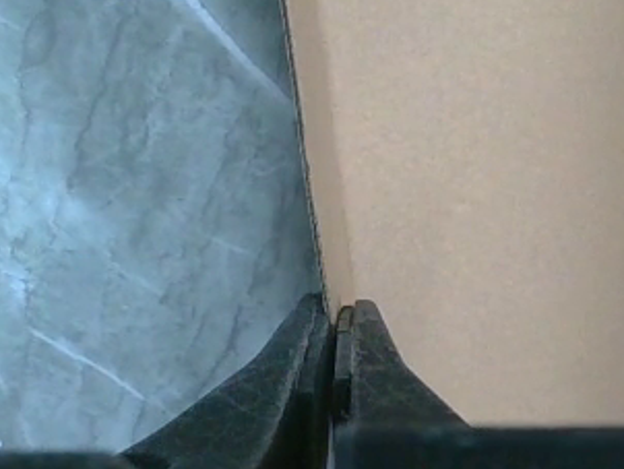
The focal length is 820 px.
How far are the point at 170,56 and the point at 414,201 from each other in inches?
2.66

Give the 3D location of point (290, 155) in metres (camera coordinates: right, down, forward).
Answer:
(-0.005, -0.019, 0.194)

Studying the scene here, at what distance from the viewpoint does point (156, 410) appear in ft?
0.661

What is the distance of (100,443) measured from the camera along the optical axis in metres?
0.200

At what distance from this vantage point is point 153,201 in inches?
7.39

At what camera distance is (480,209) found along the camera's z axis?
0.207 meters

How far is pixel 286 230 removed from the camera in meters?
0.199

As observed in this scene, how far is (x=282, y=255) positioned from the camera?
200 mm

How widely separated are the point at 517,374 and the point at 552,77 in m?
0.082

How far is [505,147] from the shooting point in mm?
204

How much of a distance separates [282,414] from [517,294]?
0.139 metres

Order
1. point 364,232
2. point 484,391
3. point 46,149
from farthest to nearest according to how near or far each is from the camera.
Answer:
point 484,391 > point 364,232 > point 46,149

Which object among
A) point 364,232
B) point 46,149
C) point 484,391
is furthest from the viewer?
point 484,391

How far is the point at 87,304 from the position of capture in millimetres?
190

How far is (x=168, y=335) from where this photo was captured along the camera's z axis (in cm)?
19.7

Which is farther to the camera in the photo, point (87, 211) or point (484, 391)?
point (484, 391)

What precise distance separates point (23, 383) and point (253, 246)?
6.0 centimetres

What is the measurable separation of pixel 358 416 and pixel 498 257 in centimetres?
13.1

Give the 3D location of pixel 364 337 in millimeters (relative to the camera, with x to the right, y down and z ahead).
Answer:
(8, 15, 120)

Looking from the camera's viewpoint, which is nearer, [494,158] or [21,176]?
[21,176]

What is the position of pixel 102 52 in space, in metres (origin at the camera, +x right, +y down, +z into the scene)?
(-0.045, -0.039, 0.176)

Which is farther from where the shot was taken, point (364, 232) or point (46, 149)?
point (364, 232)

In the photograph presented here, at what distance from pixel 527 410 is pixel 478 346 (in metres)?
0.028
